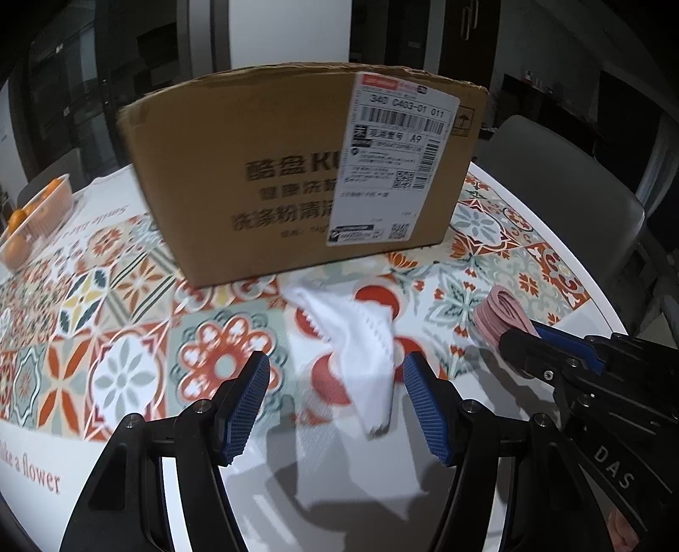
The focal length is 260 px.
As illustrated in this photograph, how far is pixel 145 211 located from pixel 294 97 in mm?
295

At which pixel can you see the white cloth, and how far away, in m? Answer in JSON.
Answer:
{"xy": [360, 340], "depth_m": 0.154}

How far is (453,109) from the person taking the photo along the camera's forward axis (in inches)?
5.06

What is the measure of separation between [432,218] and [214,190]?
168 mm

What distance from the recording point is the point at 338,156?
0.14 m

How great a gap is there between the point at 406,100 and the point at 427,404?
15.7 centimetres

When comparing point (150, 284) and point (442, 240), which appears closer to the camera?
point (150, 284)

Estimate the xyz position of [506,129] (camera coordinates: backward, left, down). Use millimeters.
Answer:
(-374, -348, -326)

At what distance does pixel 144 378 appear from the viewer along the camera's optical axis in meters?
0.14

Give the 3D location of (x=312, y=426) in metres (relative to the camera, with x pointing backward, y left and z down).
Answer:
(-0.134, 0.014, 0.078)

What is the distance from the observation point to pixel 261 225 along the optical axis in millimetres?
164

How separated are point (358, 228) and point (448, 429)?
0.15 metres

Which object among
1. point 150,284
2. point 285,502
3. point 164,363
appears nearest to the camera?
point 285,502

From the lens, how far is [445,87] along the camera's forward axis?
0.12 metres

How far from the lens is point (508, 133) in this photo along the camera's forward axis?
374 millimetres

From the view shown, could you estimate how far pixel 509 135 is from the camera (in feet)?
1.22

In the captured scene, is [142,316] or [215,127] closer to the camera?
[215,127]

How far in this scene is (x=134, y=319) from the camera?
0.17 meters
